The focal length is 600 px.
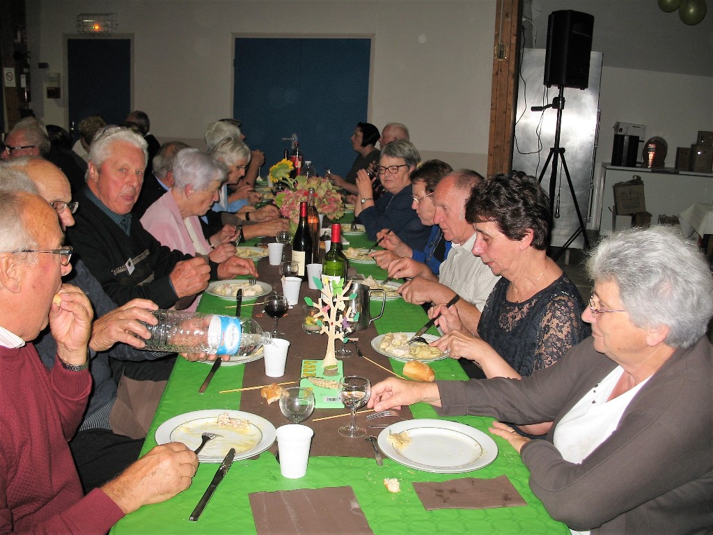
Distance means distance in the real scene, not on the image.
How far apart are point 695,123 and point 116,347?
9.50 meters

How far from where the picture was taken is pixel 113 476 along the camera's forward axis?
1.95 metres

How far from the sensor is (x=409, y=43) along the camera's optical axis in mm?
8875

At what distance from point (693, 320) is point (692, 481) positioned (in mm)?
354

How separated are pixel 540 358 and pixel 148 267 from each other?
1.99 metres

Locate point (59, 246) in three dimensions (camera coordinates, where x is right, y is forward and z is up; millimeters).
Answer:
(-699, 1408, 50)

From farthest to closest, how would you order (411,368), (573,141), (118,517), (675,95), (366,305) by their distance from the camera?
1. (675,95)
2. (573,141)
3. (366,305)
4. (411,368)
5. (118,517)

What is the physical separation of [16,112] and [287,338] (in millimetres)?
9332

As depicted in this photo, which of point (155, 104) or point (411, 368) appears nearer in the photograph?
point (411, 368)

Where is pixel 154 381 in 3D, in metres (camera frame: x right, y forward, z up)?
(-0.88, 2.62, -0.50)

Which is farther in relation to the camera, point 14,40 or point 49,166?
point 14,40

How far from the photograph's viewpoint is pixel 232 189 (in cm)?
697

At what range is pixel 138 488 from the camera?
1238mm

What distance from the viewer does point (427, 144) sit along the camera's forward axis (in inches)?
353

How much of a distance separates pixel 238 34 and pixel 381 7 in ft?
7.55

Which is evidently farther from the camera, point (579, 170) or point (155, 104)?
point (155, 104)

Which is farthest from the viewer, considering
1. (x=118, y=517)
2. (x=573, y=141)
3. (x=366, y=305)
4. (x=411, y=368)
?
(x=573, y=141)

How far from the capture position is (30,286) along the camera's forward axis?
4.34 ft

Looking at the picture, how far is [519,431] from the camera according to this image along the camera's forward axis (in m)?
1.99

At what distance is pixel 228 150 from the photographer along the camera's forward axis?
15.9ft

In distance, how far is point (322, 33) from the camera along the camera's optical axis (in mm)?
9172

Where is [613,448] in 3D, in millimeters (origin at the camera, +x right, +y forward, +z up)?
(550, 1279, -388)

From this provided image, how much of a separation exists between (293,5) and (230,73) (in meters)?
1.44
